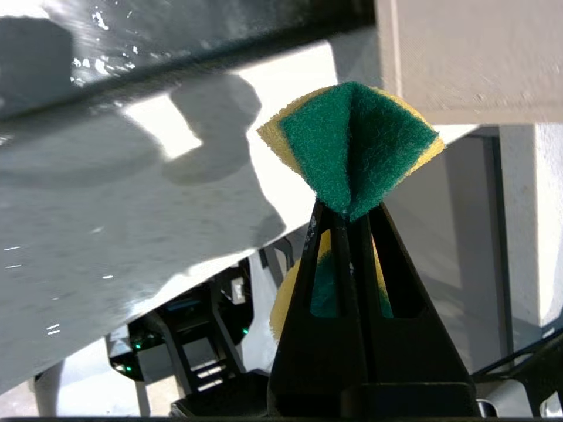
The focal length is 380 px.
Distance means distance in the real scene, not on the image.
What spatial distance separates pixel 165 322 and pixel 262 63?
741 millimetres

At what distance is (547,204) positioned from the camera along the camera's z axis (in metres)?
0.39

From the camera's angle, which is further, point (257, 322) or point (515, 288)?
point (257, 322)

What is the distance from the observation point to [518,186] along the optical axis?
39.5 cm

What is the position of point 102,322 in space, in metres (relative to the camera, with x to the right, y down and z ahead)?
(-0.087, 0.054, 0.191)

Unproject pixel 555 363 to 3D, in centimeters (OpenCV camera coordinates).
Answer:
(31.9, 17.8, 40.8)

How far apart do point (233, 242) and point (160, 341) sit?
2.546ft

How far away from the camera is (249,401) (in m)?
0.63

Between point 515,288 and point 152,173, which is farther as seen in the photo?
point 515,288

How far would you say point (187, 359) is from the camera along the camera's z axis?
76.4cm

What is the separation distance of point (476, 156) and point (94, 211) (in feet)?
1.35

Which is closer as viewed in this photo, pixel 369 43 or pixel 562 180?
pixel 369 43

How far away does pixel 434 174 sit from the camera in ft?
1.68

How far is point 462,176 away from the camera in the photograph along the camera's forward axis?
46.5 centimetres

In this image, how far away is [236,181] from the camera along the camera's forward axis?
0.21 meters

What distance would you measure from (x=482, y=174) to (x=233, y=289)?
2.291ft

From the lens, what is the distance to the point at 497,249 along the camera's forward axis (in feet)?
1.51
